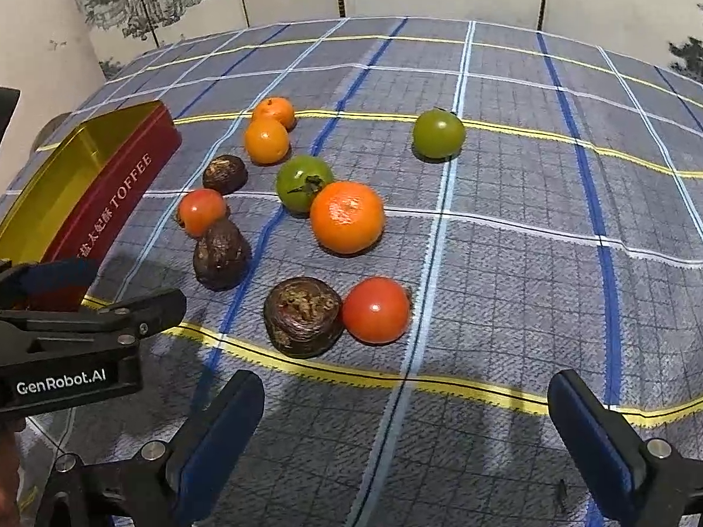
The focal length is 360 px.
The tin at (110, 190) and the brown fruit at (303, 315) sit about 21.7 cm from each other.
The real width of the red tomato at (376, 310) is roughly 3.2 cm.
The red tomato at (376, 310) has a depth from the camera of 15.9 cm.
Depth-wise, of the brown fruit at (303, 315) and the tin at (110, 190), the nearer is the brown fruit.
